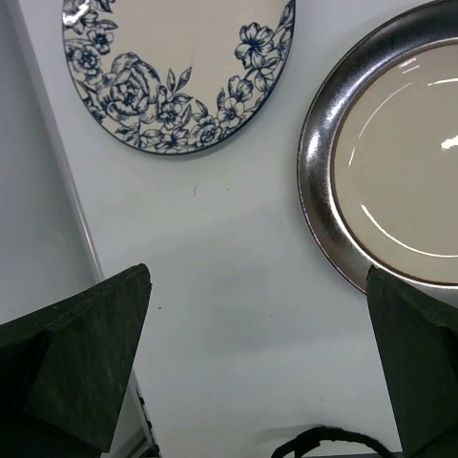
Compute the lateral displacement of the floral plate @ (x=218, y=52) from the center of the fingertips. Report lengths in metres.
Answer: Left 0.039 m
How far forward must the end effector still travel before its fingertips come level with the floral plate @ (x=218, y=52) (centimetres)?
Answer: 23.7 cm
